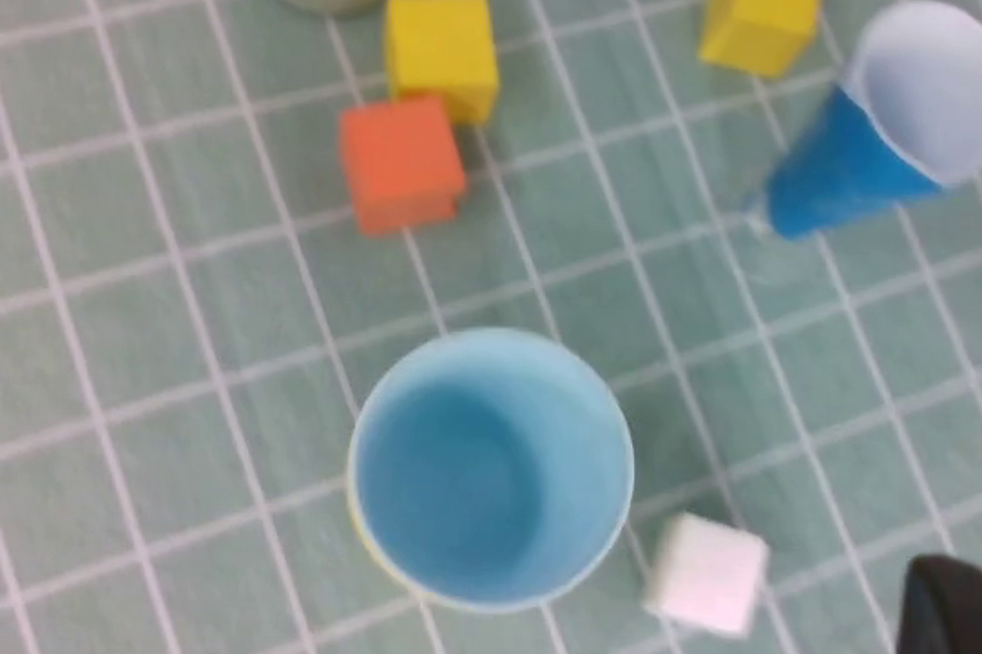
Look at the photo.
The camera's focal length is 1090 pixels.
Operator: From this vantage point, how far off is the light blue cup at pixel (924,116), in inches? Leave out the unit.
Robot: 13.0
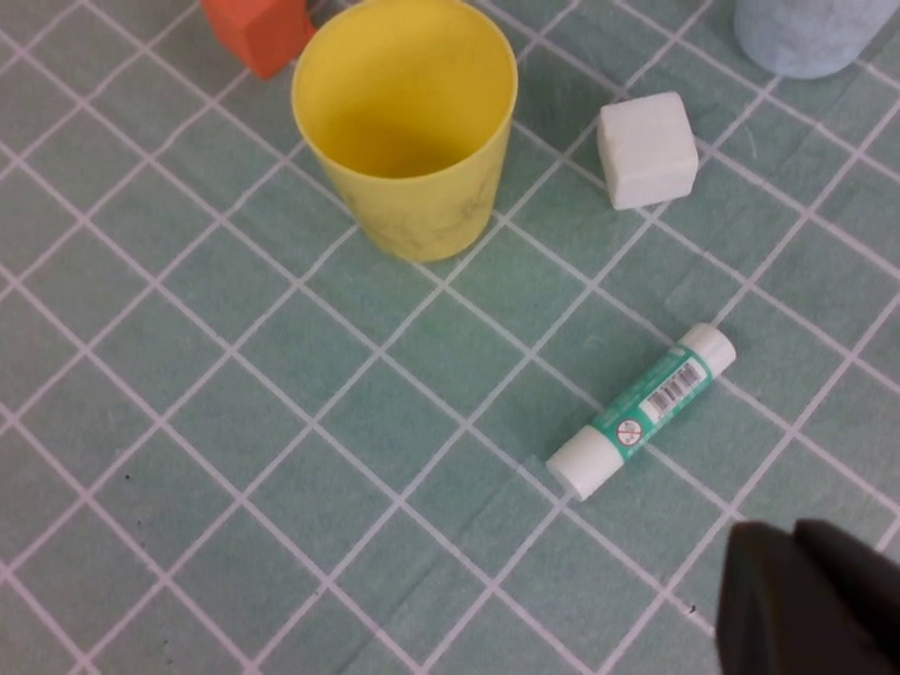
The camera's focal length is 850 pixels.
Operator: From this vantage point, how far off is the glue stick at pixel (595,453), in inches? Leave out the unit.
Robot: 12.3
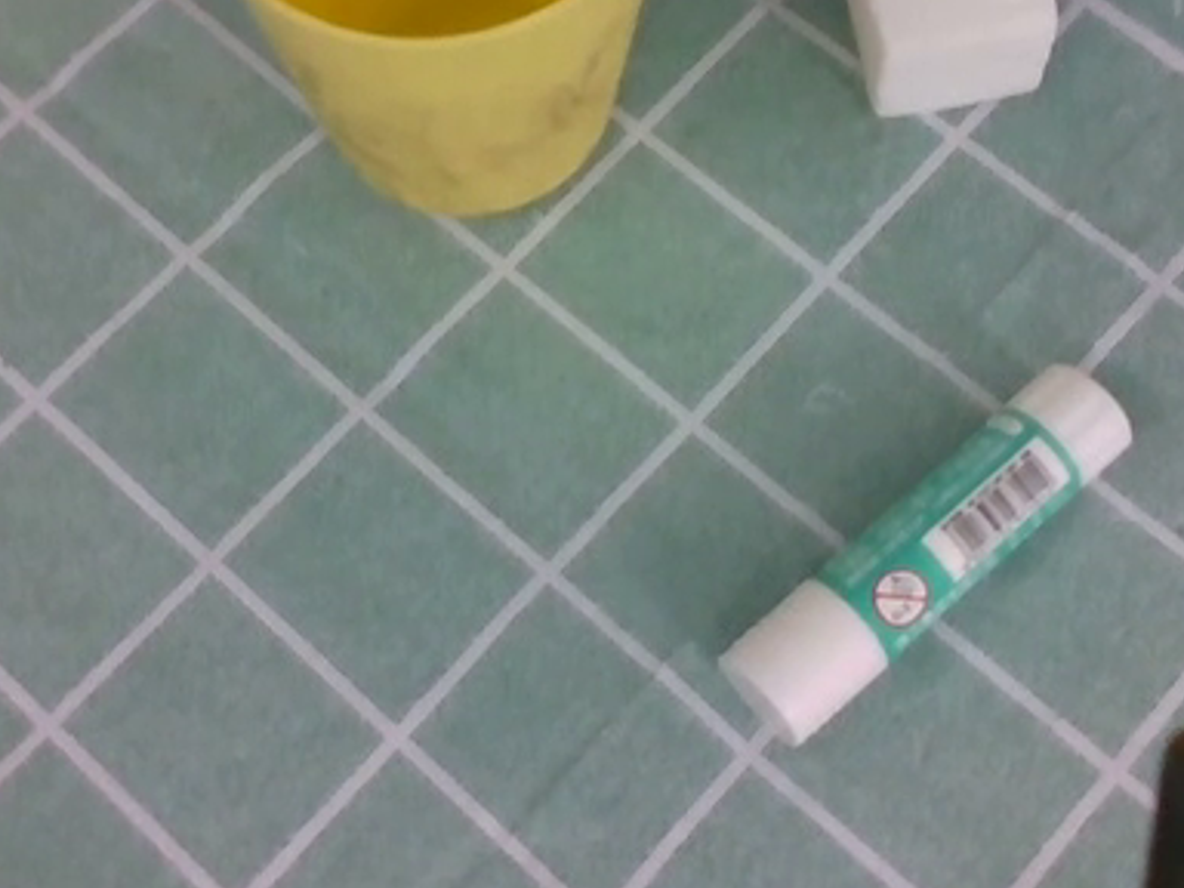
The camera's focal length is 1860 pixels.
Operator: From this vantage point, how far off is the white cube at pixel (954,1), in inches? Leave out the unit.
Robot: 13.9
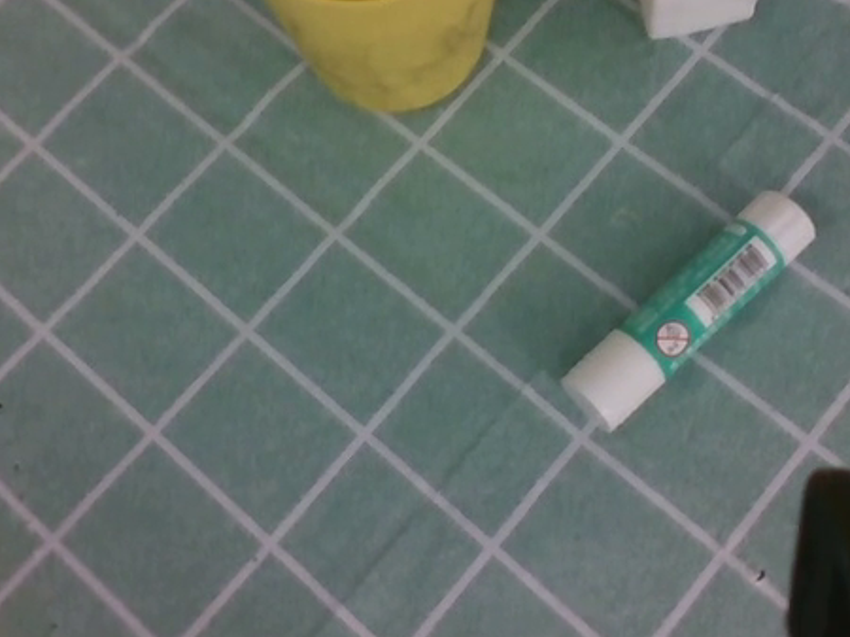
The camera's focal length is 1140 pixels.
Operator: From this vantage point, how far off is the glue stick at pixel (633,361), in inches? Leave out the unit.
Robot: 12.3
